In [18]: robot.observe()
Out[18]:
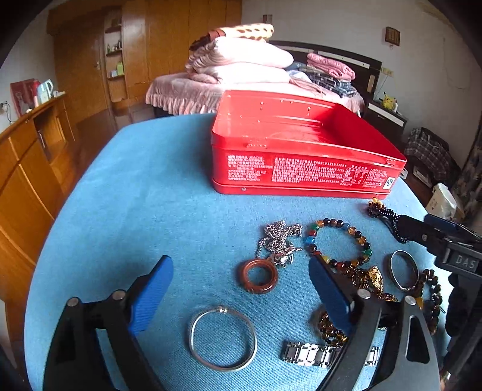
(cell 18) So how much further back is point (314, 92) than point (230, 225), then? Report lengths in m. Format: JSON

{"answer_m": 0.937}

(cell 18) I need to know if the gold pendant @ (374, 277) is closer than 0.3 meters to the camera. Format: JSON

{"answer": true}

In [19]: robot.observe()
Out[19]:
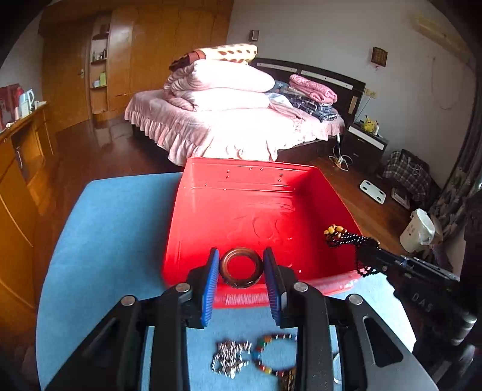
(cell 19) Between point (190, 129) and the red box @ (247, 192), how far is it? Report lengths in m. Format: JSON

{"answer_m": 0.686}

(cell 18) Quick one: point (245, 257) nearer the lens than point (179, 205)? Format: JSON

{"answer": true}

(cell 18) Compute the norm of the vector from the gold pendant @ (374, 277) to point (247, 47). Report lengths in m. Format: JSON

{"answer_m": 1.219}

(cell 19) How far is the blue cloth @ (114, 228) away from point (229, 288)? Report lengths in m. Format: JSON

{"answer_m": 0.221}

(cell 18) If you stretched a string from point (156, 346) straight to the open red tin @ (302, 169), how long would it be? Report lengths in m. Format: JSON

{"answer_m": 0.200}

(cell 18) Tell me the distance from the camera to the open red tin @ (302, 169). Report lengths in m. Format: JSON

{"answer_m": 0.175}

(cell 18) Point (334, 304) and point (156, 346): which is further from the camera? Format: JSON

{"answer": "point (156, 346)"}

